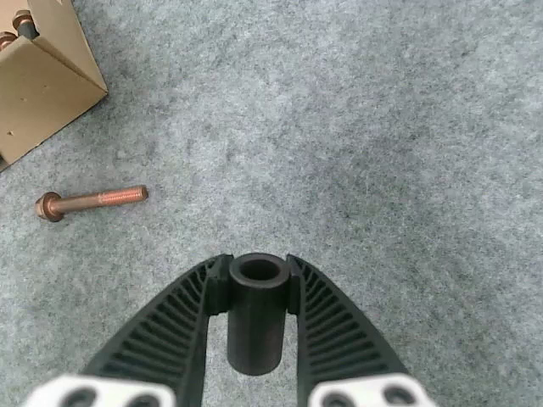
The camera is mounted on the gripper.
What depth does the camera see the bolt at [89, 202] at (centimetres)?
25.2 centimetres

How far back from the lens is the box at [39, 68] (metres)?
0.230 metres

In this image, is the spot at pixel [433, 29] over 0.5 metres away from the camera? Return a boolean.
false

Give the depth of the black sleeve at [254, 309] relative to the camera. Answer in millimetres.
118 millimetres

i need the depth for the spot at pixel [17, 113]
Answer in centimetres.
25.1 centimetres

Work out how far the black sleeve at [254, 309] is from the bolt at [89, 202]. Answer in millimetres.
177 millimetres

